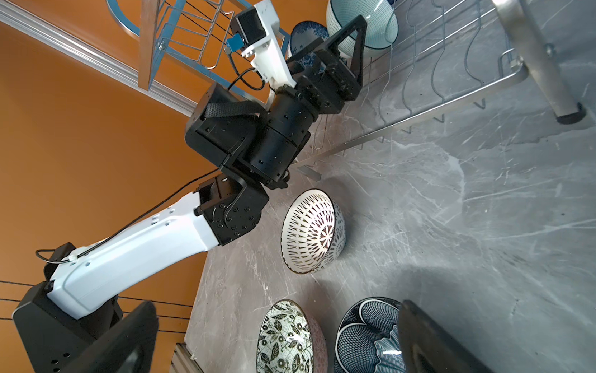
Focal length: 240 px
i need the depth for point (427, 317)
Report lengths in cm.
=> 8.9
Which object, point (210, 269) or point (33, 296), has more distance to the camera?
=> point (210, 269)
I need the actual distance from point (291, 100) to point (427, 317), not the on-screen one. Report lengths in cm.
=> 25.0
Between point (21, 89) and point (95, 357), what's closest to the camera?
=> point (95, 357)
